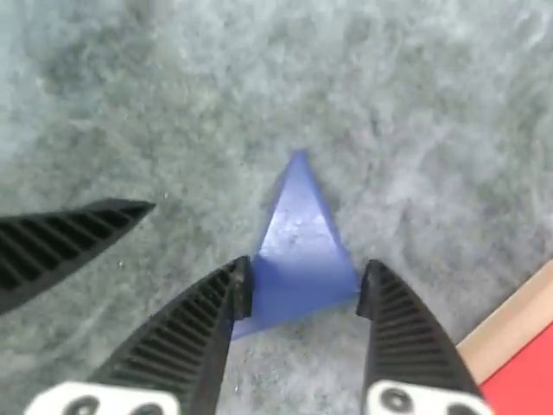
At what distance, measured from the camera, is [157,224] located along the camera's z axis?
12.7 centimetres

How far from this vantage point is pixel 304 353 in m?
0.136

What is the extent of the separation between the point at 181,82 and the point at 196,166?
0.026 m

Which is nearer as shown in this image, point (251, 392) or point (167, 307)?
point (167, 307)

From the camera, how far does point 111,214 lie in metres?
0.092

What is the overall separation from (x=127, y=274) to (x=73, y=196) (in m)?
0.030

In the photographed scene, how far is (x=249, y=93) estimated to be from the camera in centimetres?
11.9

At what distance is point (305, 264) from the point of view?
125 millimetres

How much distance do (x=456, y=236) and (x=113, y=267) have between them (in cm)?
11.2

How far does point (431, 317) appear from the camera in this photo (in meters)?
0.098

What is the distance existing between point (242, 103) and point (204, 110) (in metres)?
0.012

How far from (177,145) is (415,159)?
0.074 meters

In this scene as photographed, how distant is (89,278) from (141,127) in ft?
0.175

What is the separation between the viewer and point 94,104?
0.396 ft

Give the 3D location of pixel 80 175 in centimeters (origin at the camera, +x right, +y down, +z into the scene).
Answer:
(-6.1, -0.9, 12.5)

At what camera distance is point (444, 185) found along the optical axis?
0.123 metres

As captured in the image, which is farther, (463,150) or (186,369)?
(463,150)

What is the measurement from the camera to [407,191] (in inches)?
4.87

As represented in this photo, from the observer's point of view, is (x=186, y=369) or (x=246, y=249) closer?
(x=186, y=369)

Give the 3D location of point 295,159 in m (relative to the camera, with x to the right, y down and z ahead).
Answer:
(0.007, -0.013, 0.121)

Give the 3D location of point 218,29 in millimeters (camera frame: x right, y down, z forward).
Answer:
(-16, -51, 116)
